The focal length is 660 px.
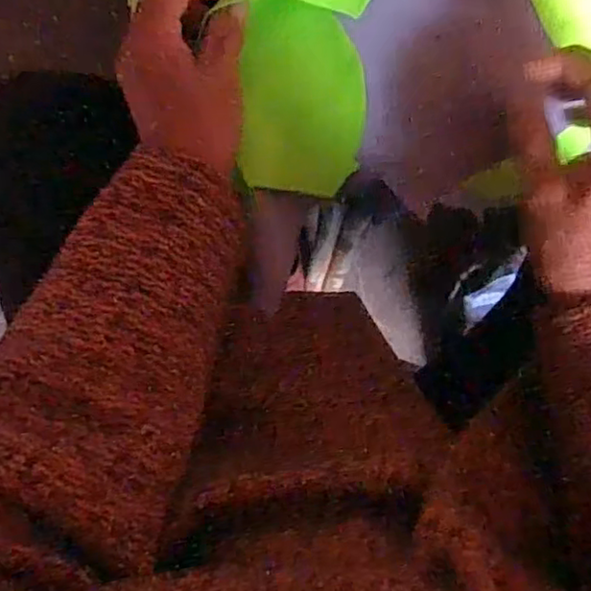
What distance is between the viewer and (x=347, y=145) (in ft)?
1.344

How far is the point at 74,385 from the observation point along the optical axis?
0.314 metres

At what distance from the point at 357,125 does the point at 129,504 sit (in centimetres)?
25.0

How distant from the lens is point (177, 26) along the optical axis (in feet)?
1.164

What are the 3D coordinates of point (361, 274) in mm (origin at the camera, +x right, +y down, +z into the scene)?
(87, -28, 849)

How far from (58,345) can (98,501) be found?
0.076 m

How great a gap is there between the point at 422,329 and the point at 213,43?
1.788ft

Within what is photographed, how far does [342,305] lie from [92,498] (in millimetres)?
228

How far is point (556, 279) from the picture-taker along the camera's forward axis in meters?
0.313

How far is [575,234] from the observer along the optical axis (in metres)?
0.302

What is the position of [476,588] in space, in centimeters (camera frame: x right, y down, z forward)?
(8.2, 13.2, 29.9)

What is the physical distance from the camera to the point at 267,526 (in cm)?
31.4

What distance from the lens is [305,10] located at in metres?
0.369

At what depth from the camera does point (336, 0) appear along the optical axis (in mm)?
368

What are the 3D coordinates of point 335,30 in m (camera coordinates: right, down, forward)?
(0.024, -0.154, 0.375)

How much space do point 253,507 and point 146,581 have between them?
0.063 metres

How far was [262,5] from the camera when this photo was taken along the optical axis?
0.366 metres

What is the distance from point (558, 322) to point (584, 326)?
0.041 ft
